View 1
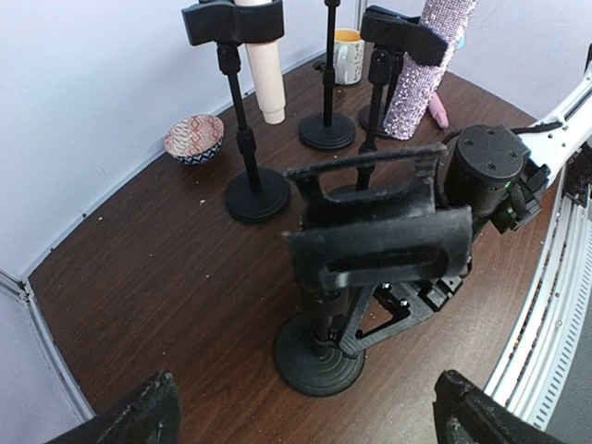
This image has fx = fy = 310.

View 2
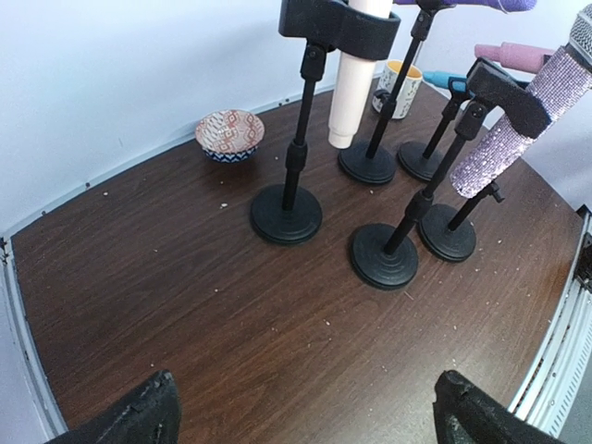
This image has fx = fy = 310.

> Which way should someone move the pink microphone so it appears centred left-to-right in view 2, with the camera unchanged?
left
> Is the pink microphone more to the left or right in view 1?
right
